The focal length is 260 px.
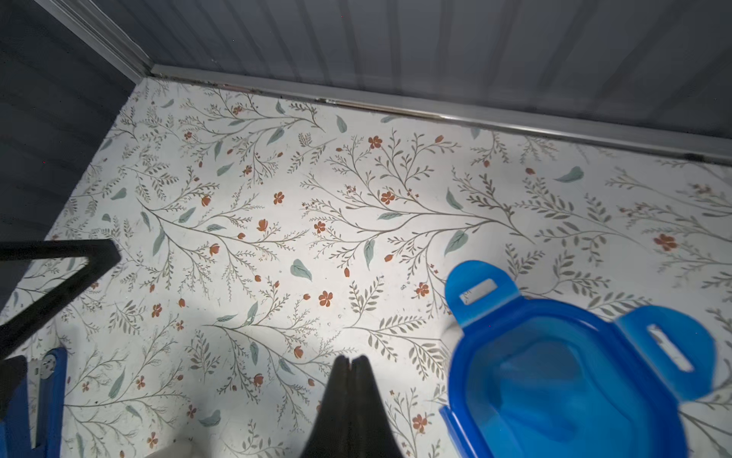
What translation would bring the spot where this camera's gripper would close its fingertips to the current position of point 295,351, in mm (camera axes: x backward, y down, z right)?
(-192, 82, -67)

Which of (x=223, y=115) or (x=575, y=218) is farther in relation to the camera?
(x=223, y=115)

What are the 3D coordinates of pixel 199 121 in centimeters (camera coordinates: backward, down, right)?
(-42.6, -16.1, -25.8)

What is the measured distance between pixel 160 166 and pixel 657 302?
634 mm

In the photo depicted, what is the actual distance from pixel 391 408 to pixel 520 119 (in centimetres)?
33.7

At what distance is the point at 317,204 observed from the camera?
333 millimetres

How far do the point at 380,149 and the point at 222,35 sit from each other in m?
0.305

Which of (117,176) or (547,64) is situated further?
(117,176)

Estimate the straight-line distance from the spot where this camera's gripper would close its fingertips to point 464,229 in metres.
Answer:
0.228

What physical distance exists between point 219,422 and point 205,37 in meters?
0.508

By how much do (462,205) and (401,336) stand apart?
150mm

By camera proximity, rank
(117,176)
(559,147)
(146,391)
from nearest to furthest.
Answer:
(559,147), (146,391), (117,176)

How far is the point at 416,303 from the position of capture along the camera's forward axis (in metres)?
0.273

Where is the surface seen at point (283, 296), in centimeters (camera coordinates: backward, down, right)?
(-30.9, 8.0, -8.6)

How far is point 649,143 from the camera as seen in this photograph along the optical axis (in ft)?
0.892

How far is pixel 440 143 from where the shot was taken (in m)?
0.318

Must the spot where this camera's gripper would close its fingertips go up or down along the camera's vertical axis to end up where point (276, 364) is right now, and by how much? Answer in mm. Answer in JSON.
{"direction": "down", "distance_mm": 96}

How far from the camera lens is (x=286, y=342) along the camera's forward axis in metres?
0.292

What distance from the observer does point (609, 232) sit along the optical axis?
0.251m

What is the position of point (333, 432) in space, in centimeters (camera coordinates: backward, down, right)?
(-6.3, 4.7, -0.5)

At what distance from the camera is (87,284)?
154mm

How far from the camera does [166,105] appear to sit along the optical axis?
456mm

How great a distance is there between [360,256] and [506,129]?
22.6cm

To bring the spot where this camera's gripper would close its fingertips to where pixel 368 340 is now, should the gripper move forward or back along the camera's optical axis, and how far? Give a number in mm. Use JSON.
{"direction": "forward", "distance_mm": 179}

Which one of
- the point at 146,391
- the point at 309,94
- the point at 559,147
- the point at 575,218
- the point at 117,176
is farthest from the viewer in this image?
the point at 117,176

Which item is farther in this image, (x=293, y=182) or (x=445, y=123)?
(x=293, y=182)

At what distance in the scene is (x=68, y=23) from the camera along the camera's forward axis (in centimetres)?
42.7
